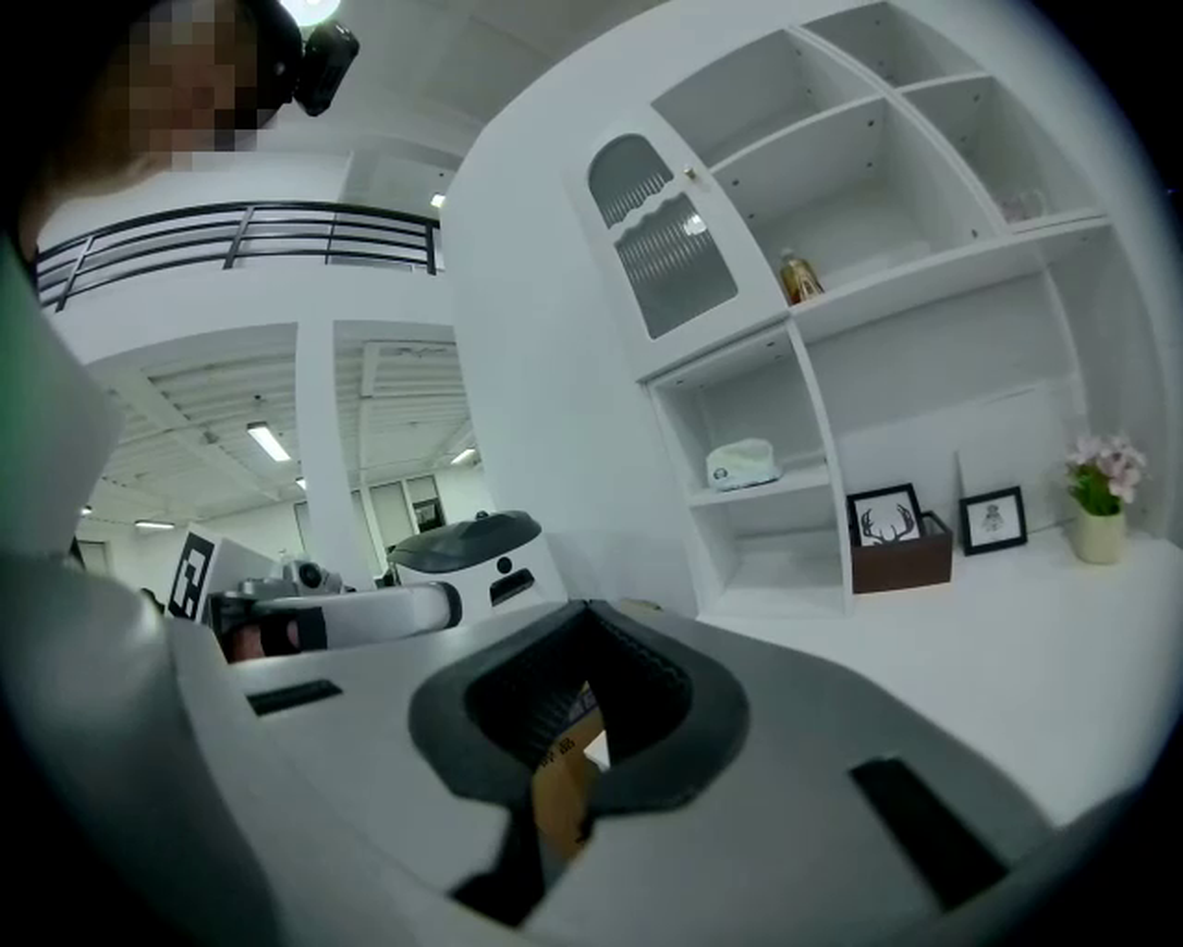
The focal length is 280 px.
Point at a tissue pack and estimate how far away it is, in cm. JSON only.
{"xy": [742, 463], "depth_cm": 46.4}
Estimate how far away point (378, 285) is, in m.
1.334
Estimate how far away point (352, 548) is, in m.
1.128
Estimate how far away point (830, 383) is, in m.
0.489
